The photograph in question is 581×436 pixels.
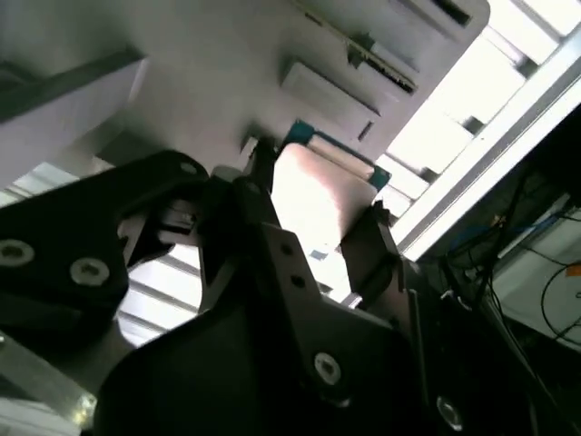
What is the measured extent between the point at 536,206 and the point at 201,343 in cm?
137.6

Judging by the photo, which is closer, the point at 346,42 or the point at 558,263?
the point at 346,42

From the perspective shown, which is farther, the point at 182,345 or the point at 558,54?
the point at 558,54

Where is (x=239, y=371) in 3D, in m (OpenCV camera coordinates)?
(-0.009, 0.027, 0.064)

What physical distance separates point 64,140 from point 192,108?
0.258ft

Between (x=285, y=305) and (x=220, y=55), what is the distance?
0.539ft

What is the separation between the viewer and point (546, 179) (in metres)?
1.13

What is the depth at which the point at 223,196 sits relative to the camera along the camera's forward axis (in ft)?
0.35

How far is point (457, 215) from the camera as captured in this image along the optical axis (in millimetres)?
252

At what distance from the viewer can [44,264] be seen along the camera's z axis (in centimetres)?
6.1

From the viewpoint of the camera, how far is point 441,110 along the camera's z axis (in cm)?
21.3

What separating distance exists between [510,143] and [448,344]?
186mm

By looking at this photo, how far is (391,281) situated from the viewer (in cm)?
11.6

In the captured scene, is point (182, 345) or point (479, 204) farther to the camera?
point (479, 204)

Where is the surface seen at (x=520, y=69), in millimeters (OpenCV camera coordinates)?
(130, -83, 200)

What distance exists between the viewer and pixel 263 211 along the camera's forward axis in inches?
3.95

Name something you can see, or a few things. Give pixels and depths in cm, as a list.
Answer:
- cpu (320, 186): 14.0 cm
- grey fixture plate (228, 82): 20.0 cm

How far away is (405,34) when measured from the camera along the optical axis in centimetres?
18.4
